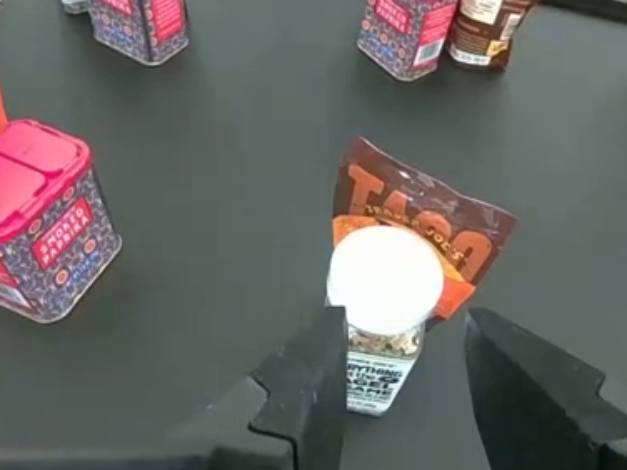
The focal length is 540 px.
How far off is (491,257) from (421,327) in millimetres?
43

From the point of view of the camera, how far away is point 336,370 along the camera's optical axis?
93mm

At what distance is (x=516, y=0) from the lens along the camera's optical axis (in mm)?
418

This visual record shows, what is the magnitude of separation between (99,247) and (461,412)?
0.219 meters

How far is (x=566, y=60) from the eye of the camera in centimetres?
49.5

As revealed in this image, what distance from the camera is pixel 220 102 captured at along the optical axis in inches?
16.37

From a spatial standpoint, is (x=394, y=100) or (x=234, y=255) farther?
(x=394, y=100)

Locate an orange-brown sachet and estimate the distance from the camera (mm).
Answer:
(422,210), 226 mm

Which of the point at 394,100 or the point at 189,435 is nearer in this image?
the point at 189,435

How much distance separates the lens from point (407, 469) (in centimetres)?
26.8

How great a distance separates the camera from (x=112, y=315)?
305 millimetres

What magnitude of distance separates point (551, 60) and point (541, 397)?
0.503m

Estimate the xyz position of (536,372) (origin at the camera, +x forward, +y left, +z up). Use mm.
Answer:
(73, -31, -19)

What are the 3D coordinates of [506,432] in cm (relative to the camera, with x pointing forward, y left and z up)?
(8.0, -3.0, -3.0)

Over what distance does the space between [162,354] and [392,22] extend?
1.001ft

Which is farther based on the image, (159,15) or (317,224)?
(159,15)

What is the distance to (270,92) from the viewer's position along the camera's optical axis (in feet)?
1.403

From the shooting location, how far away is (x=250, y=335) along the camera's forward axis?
0.305 metres
